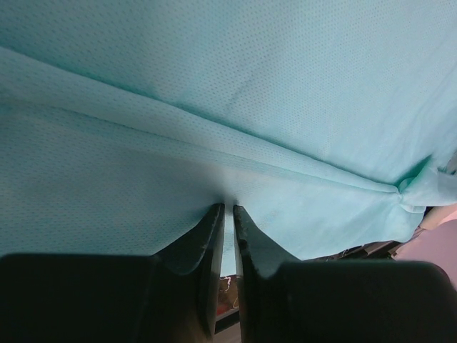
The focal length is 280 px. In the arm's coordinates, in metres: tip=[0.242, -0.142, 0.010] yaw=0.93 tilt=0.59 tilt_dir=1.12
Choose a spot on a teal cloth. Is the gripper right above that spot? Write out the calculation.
Teal cloth: at (307, 113)
Spot straight below the gripper: (225, 209)
Error right in the picture: about 0.051 m
Error up in the picture: about 0.040 m
Picture right, in the arm's axes = (cos(yaw), sin(yaw)) = (cos(0.93), sin(0.93)) = (0.598, 0.802)
Picture up, in the arm's axes = (-sin(yaw), cos(yaw)) = (-0.802, 0.598)
Move = error right * picture right + error up * picture up = 0.051 * (0.598, 0.802) + 0.040 * (-0.802, 0.598) = (-0.002, 0.065) m
Goal = tip + move = (0.242, -0.142) + (-0.002, 0.065) = (0.240, -0.077) m
Distance to move = sqrt((-0.002)^2 + 0.065^2) = 0.065 m
Lined up (within 0.02 m)? 0.065 >= 0.02, so no
